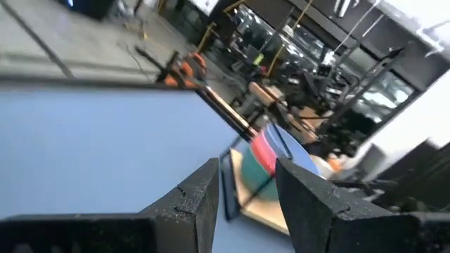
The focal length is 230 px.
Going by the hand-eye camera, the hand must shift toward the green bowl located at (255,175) down.
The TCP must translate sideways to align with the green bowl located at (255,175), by 44 mm right.
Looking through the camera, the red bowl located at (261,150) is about 442 mm away.
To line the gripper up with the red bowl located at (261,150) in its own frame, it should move 56 mm right and 134 mm down.
